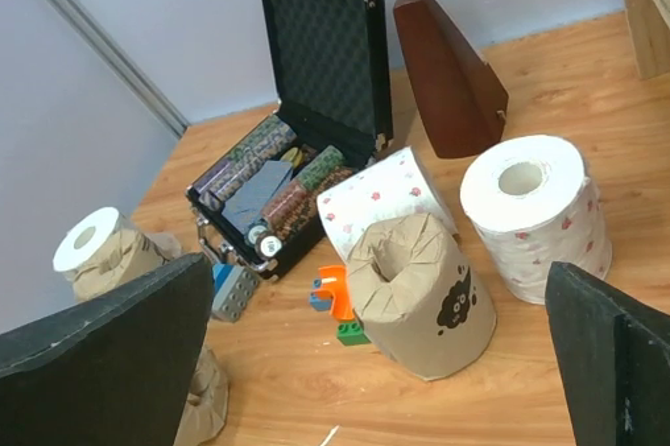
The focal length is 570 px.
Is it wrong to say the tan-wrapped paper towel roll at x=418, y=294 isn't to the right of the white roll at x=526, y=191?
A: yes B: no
B
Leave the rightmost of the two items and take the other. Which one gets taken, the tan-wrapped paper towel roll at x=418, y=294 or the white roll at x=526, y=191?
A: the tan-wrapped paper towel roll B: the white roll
A
